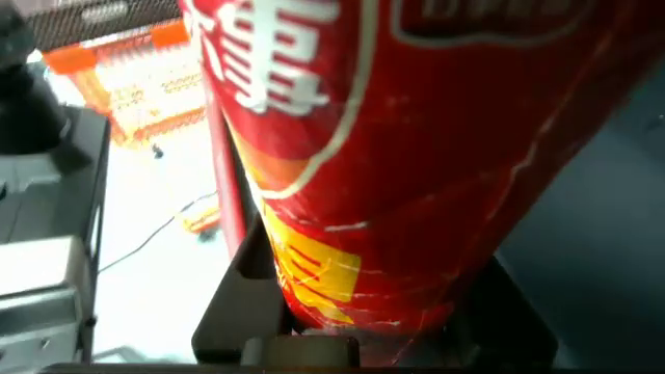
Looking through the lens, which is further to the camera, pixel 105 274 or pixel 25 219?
pixel 105 274

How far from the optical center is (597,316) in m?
0.192

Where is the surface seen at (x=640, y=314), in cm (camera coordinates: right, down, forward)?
(17.6, 7.3, 19.0)

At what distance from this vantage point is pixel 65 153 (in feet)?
1.290

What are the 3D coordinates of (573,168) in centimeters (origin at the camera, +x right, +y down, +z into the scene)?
(18.4, -1.3, 25.4)

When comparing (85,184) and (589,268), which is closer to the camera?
(589,268)

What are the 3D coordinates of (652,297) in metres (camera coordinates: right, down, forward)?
(0.187, 0.065, 0.195)

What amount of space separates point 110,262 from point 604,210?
1.384 m

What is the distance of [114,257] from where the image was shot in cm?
120.6

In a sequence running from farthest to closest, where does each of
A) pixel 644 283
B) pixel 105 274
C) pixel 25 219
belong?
pixel 105 274, pixel 25 219, pixel 644 283

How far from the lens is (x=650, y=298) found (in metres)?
0.195

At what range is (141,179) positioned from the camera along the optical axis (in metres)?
1.412

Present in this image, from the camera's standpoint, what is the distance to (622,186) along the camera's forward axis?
9.47 inches

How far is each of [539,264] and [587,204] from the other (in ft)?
0.212

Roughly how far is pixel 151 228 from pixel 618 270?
4.476 feet

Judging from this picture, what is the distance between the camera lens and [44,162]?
0.381 metres

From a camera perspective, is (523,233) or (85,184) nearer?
(523,233)

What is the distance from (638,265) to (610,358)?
0.214 ft

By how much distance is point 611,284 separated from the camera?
0.201 meters

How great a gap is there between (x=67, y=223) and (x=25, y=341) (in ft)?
0.372

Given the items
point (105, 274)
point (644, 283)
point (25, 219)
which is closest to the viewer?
point (644, 283)

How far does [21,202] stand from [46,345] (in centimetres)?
16.4

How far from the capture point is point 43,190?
37.9cm
